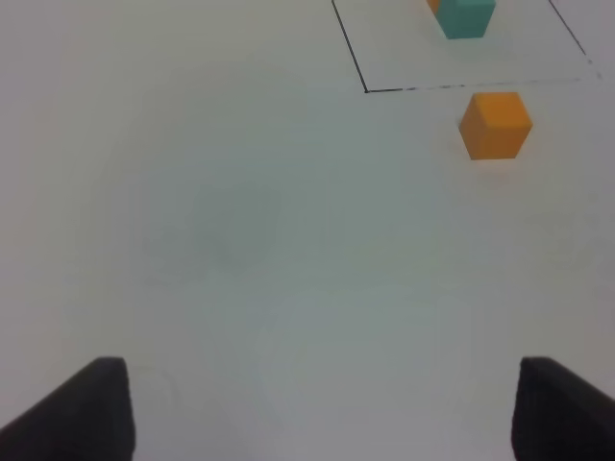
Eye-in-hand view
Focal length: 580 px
Prompt: Calculate the distance from the orange cube at 496,124 to the teal-green cube at 462,18. [mm]
Response: 165mm

Prompt: From the camera, how far is the orange cube at 496,124? [mm]
Response: 466mm

Prompt: 30mm of clearance, enough for the orange cube at 496,124? (yes/no)
Response: no

Prompt: Depth reading at the teal-green cube at 462,18? [mm]
Response: 575mm

